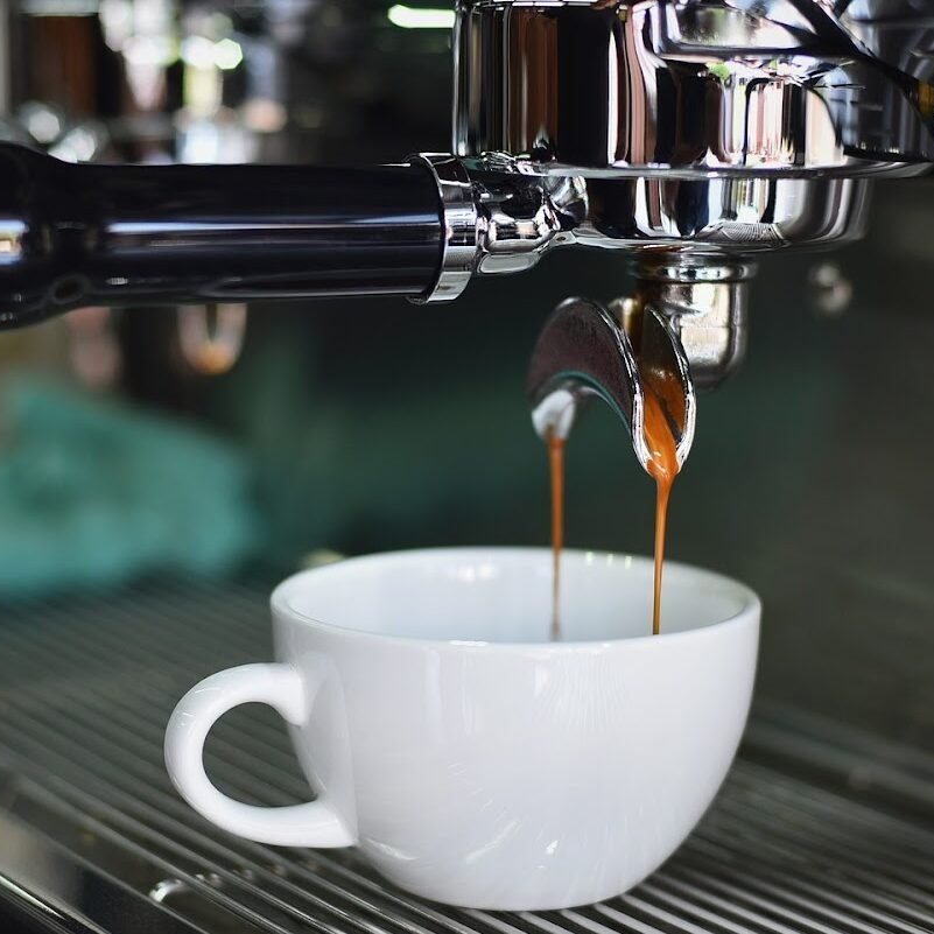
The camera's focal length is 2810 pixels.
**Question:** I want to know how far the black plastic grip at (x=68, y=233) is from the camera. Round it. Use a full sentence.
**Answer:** The z-distance from the camera to the black plastic grip at (x=68, y=233) is 17 in.

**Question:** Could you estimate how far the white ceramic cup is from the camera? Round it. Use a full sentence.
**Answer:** From where the picture was taken, the white ceramic cup is about 19 in away.

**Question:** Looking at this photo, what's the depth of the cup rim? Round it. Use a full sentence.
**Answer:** The z-distance from the camera to the cup rim is 19 in.

